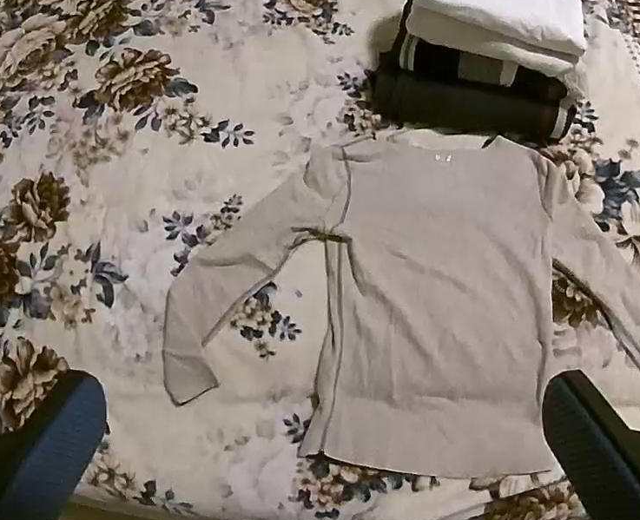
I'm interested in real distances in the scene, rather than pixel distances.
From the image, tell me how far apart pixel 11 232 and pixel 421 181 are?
65.4 centimetres

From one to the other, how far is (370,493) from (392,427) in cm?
8.8

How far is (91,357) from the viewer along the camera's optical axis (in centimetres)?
68.2

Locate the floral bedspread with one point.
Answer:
(40,115)

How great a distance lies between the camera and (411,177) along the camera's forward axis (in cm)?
74.9

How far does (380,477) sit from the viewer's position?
1.995 ft

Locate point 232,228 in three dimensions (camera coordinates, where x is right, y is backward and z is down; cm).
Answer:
(-12.2, -73.2, -4.3)

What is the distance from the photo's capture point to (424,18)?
0.679 m

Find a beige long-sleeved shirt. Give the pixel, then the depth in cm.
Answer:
(431,298), 66.8 cm

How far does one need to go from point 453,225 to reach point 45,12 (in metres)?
0.998

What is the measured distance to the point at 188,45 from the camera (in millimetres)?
906

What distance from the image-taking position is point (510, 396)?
0.618 m

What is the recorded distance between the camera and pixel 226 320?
2.261ft

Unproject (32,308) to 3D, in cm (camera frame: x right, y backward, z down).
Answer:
(-42.9, -71.0, 8.2)

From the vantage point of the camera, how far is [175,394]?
659 mm

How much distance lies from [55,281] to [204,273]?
9.44 inches
